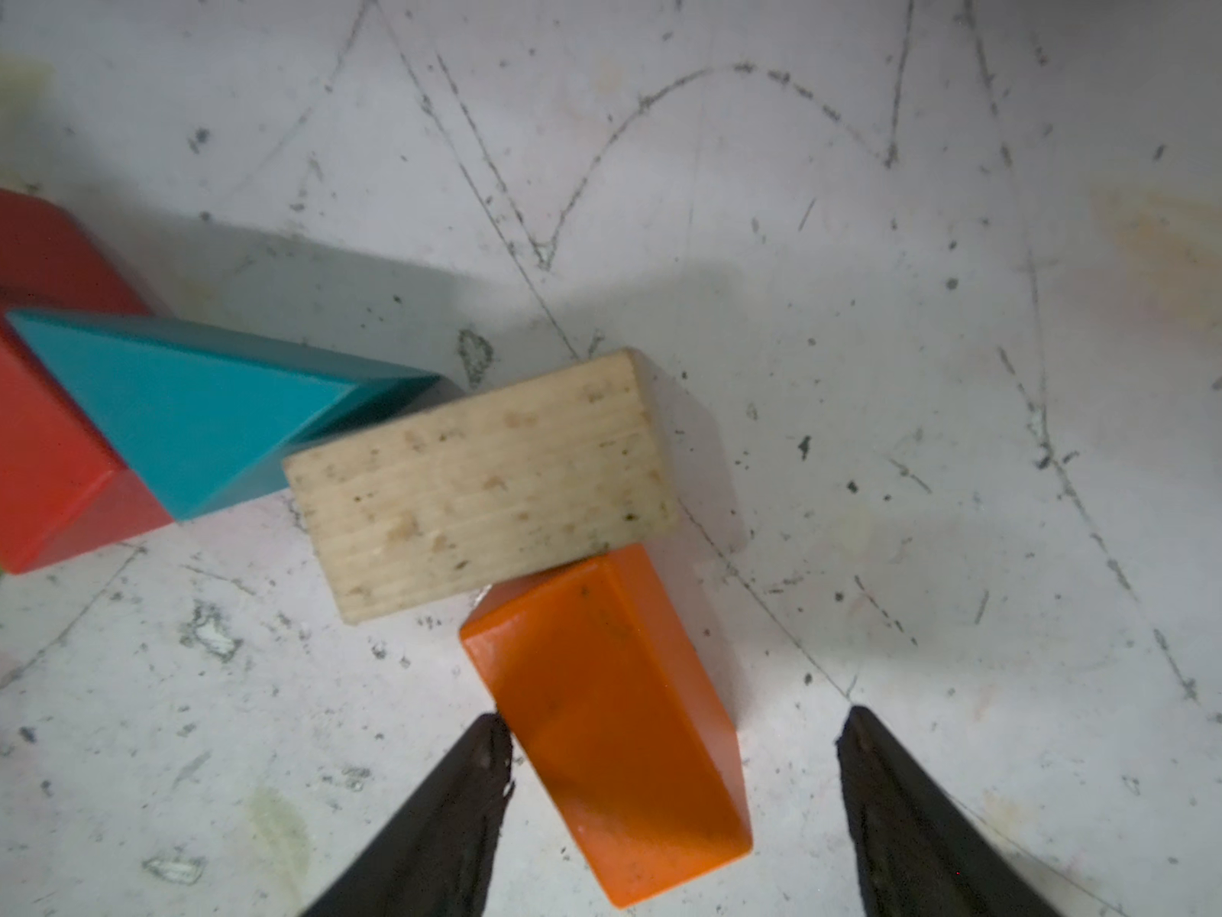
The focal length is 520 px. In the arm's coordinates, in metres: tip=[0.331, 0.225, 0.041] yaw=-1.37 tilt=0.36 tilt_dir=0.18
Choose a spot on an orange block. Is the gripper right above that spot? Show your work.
Orange block: at (599, 675)
Going straight down, the gripper lands at: (670, 744)
Error right in the image: about -0.012 m
Error up in the image: about 0.016 m
Image right, in the arm's axes = (cos(yaw), sin(yaw)) = (cos(-1.37), sin(-1.37)) = (0.199, -0.980)
Image up, in the arm's axes = (-sin(yaw), cos(yaw)) = (0.980, 0.199)
Move = error right * image right + error up * image up = -0.012 * (0.199, -0.980) + 0.016 * (0.980, 0.199) = (0.013, 0.015) m
Target = tip + move = (0.331, 0.225) + (0.013, 0.015) = (0.344, 0.240) m
Length of the move = sqrt(0.013^2 + 0.015^2) = 0.01985 m
Lined up (within 0.02 m)? 0.01985 < 0.02, so yes
